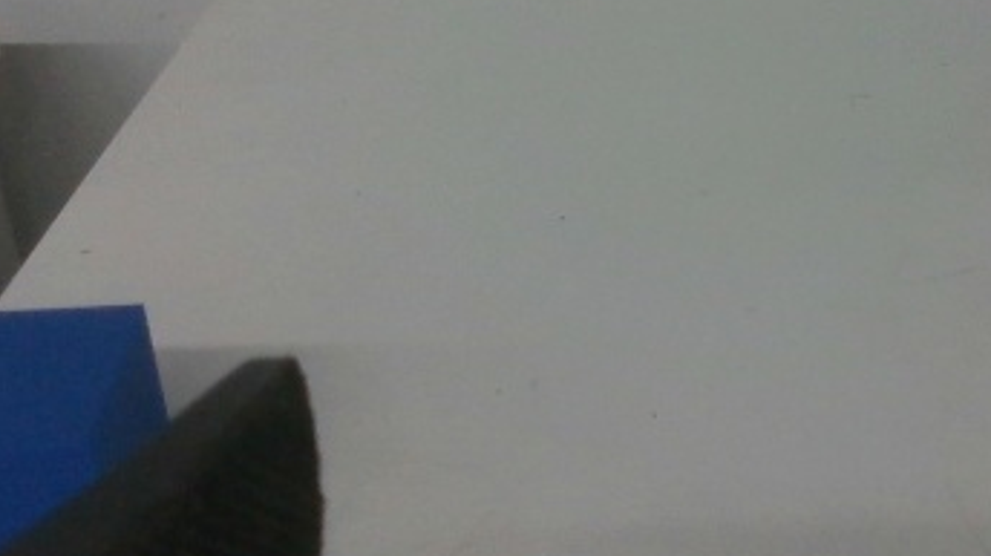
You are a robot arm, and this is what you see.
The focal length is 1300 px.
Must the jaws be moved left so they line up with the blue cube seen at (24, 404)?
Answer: Yes.
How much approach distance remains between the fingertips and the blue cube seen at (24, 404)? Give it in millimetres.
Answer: 157
